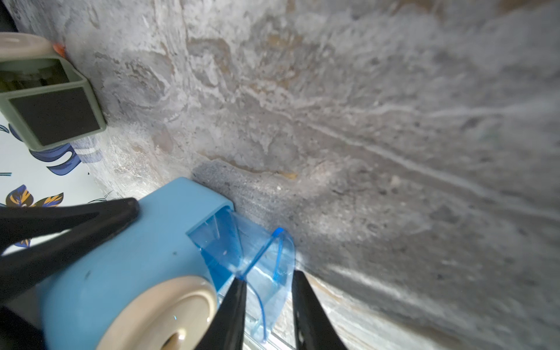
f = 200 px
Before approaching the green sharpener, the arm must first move 18 cm left and 6 cm up.
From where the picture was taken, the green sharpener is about 16 cm away.
